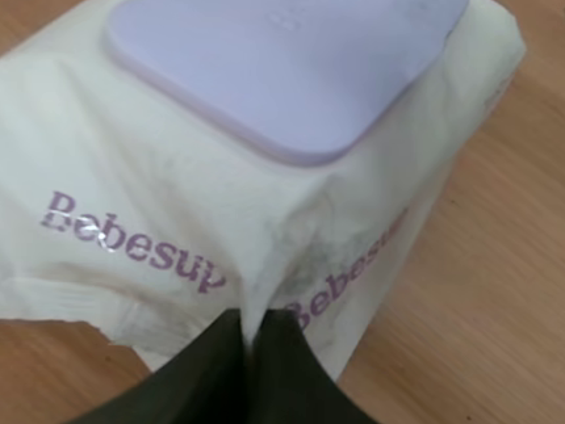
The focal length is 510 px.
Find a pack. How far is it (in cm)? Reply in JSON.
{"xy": [149, 185], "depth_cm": 11.9}
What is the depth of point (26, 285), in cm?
12.9
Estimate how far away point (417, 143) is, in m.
0.154
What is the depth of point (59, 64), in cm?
12.4
